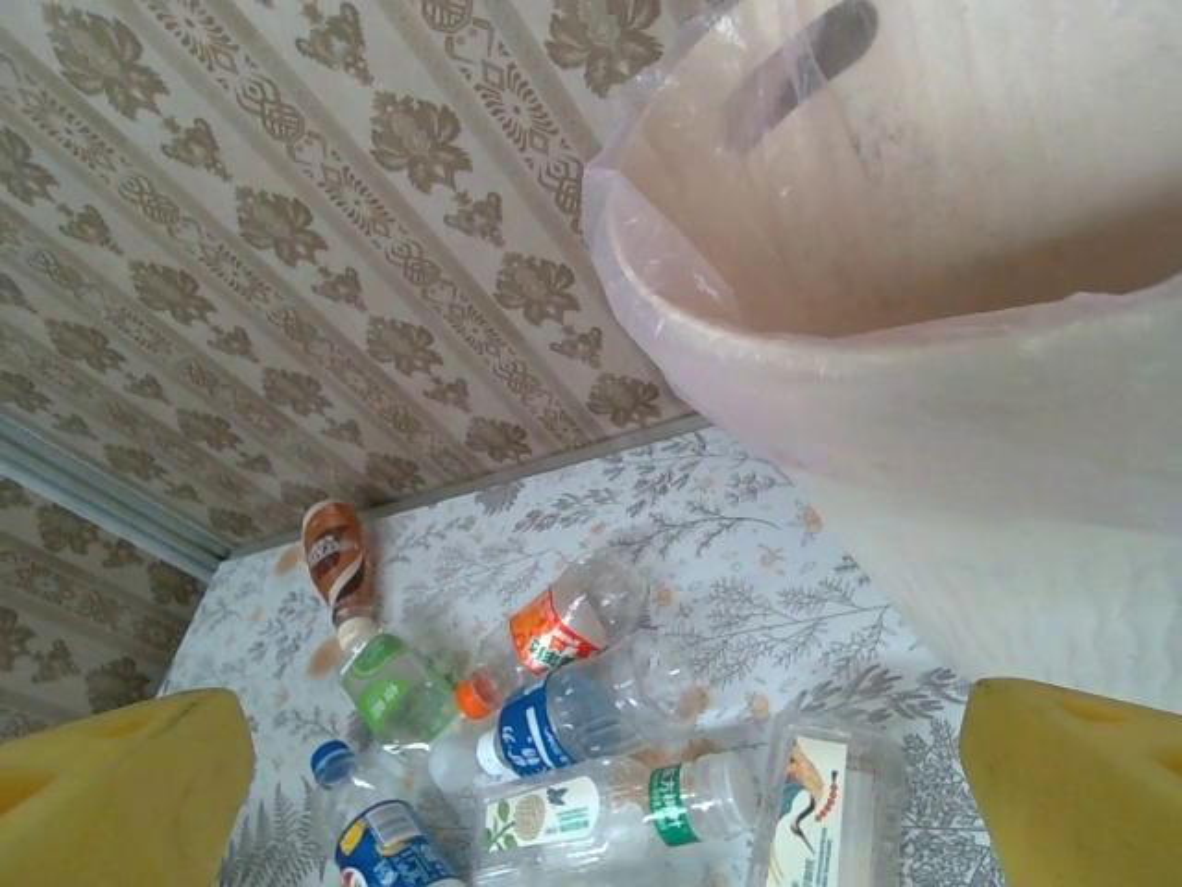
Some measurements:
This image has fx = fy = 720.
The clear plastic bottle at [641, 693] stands 0.068 metres high.
